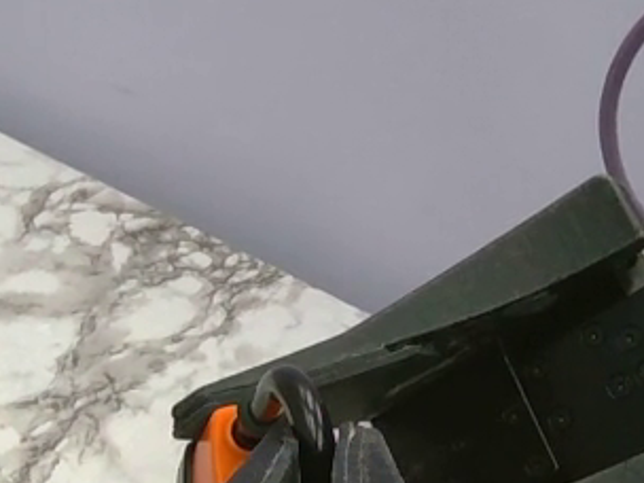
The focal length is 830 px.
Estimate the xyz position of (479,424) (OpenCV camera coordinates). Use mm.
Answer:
(44, 51, 226)

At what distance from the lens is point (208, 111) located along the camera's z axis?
796mm

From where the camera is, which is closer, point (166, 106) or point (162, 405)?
point (162, 405)

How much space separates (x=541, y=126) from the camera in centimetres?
70.3

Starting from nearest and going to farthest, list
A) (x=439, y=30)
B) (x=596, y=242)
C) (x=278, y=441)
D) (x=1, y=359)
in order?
(x=278, y=441)
(x=596, y=242)
(x=1, y=359)
(x=439, y=30)

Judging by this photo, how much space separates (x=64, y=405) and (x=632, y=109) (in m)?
0.490

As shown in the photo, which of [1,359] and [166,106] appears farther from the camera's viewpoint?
[166,106]

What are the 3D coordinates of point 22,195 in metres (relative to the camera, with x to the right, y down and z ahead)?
(-0.263, -0.038, 0.750)

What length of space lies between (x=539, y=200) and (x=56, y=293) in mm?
411

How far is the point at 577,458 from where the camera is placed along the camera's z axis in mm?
208

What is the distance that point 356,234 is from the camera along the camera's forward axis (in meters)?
0.799

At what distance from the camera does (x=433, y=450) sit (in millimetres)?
233

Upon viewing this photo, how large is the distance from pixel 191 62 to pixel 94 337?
0.284m

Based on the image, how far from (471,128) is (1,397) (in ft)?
1.413

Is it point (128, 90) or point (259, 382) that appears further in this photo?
point (128, 90)

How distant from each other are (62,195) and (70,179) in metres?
0.034

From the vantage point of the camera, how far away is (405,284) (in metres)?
0.806

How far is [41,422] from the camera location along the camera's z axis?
1.783ft

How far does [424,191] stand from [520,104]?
0.376 ft

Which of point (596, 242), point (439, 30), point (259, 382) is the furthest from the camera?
point (439, 30)

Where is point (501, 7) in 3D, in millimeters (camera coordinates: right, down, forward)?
(142, -183, 676)

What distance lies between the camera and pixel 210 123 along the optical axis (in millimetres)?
802

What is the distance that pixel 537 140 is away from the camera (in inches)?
27.91
